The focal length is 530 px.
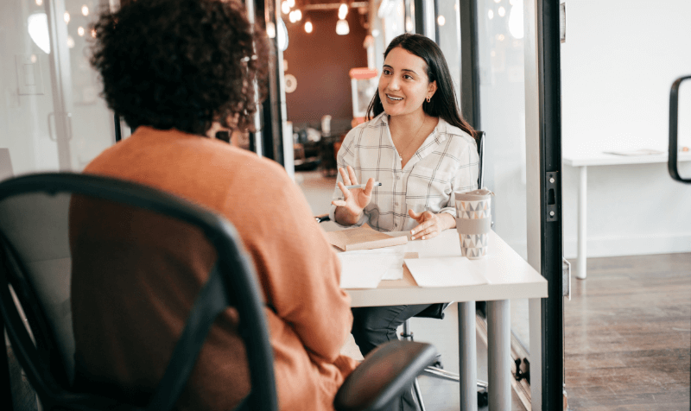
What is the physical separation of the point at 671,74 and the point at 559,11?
2677 mm

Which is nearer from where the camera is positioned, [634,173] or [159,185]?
[159,185]

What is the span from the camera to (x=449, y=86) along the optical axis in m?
2.17

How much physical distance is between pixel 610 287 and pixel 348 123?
426 inches

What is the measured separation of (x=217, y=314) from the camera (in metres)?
0.61

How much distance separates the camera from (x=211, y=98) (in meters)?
0.87

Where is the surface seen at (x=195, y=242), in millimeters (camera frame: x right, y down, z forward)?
(-172, 42, 612)

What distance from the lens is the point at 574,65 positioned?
4043 mm

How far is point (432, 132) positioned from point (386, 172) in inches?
9.4

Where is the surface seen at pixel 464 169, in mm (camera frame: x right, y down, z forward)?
(462, -140, 2072)

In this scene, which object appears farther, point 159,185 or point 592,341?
point 592,341

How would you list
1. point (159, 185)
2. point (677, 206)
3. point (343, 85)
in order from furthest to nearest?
point (343, 85) > point (677, 206) > point (159, 185)

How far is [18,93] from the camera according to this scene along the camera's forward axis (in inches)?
58.9

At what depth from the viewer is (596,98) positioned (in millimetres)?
4039

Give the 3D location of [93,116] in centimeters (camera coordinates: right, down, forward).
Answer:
(-93, -33, 196)

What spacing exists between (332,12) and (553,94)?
1308cm

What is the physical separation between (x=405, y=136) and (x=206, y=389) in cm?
159

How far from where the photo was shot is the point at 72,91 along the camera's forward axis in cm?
182

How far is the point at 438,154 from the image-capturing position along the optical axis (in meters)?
2.06

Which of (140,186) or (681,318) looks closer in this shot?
(140,186)

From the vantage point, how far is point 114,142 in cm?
213

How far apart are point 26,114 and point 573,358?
7.90 ft

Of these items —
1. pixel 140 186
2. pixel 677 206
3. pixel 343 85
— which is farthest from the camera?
pixel 343 85
